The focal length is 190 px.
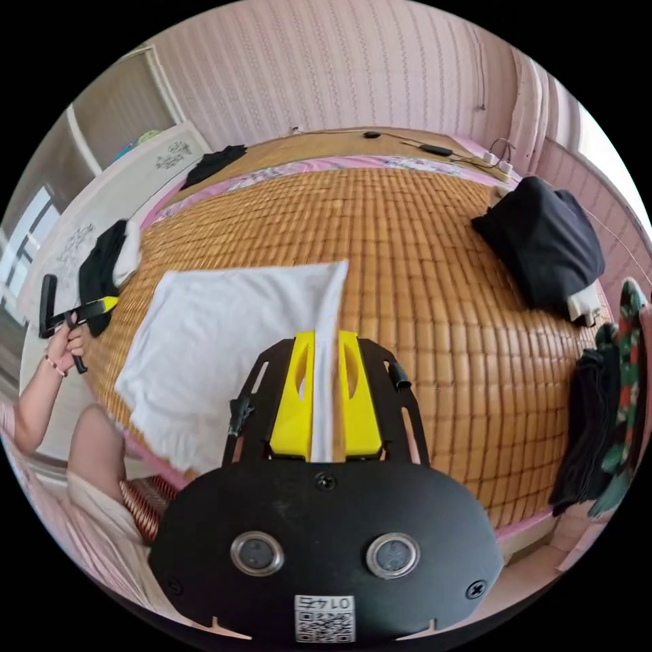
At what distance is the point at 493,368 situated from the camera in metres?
0.19

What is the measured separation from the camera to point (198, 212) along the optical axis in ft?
1.78

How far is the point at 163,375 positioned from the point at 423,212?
0.61 meters

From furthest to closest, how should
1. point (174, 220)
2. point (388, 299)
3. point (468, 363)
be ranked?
1. point (174, 220)
2. point (388, 299)
3. point (468, 363)

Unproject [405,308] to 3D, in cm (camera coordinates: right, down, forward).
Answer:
(10.7, -3.4, 24.5)

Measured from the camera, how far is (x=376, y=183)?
1.345 ft

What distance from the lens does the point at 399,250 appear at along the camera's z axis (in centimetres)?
29.4

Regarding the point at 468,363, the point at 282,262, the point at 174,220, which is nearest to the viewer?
the point at 468,363

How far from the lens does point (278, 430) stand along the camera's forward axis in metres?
0.06

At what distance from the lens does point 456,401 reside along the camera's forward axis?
18.5 cm

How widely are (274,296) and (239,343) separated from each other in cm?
9.1

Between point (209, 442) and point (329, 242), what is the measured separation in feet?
1.23

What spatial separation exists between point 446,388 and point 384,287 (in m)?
0.16

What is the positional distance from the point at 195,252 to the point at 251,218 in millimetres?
176

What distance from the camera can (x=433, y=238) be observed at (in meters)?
0.30

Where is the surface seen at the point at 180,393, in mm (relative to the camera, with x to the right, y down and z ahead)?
(-235, 96, 244)

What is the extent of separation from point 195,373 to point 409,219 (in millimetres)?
484

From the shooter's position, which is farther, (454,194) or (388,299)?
(454,194)

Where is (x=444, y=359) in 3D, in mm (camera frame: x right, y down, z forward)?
(144, 32, 207)

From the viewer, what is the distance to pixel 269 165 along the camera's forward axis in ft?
2.12

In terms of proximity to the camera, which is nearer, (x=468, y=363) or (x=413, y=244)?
(x=468, y=363)

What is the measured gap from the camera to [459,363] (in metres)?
0.20

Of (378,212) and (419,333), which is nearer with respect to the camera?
(419,333)
